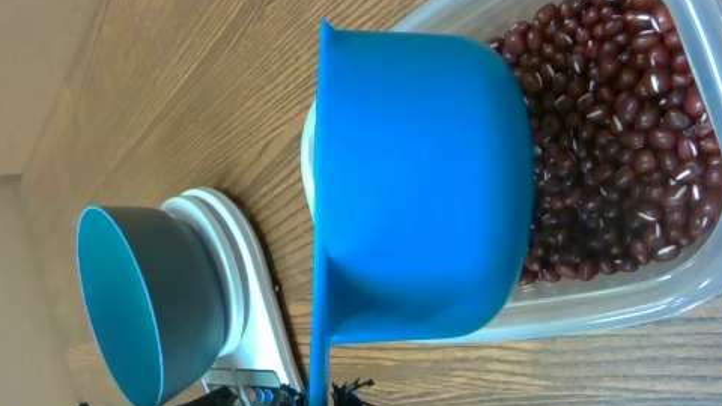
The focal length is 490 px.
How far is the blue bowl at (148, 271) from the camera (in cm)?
35.3
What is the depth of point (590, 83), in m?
0.16
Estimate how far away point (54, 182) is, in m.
0.84
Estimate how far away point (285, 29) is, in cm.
32.4
